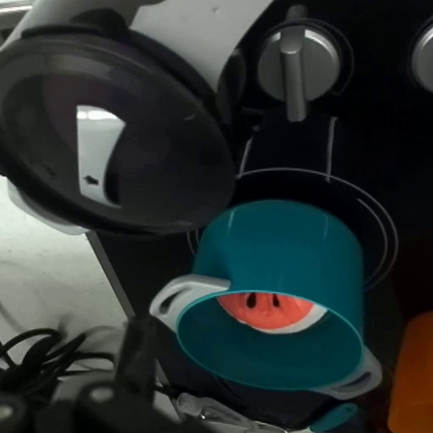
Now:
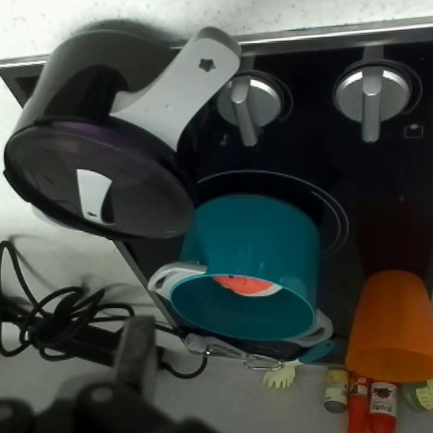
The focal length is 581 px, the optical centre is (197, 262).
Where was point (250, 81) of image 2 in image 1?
[304, 32]
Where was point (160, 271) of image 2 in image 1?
[167, 288]
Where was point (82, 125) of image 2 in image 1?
[92, 36]
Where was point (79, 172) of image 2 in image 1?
[80, 110]
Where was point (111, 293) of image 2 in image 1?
[92, 339]
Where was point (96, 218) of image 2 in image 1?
[98, 188]
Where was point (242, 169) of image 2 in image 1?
[278, 166]
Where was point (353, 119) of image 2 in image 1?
[432, 89]
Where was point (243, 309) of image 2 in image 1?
[263, 352]
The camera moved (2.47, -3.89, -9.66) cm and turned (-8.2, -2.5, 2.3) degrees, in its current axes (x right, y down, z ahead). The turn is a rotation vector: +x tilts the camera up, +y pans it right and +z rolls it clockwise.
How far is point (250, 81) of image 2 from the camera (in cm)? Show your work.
Same point in image 1: (304, 32)
Lens distortion: small
Corrected for the turn = (304, 32) rotated by (8.2, 2.5, -2.3) degrees = (327, -79)
Disparity in y = -79 − 81 = -160 px
Pixels from centre = -79 − 262 = -341 px
Depth = (focal length × move down − pixels from centre × move ahead) ÷ disparity = (581 × (-3.89) − (-341) × (-9.66)) ÷ (-160) = (-2260.09 − 3294.06) ÷ (-160) = -5554.15 ÷ (-160) = 34.7 cm
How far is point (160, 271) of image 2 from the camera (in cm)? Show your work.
Same point in image 1: (167, 288)
Lens distortion: small
Corrected for the turn = (167, 288) rotated by (8.2, 2.5, -2.3) degrees = (192, 205)
Disparity in y = 205 − 271 = -66 px
Pixels from centre = 205 − 262 = -57 px
Depth = (focal length × move down − pixels from centre × move ahead) ÷ disparity = (581 × (-3.89) − (-57) × (-9.66)) ÷ (-66) = (-2260.09 − 550.62) ÷ (-66) = -2810.71 ÷ (-66) = 42.6 cm
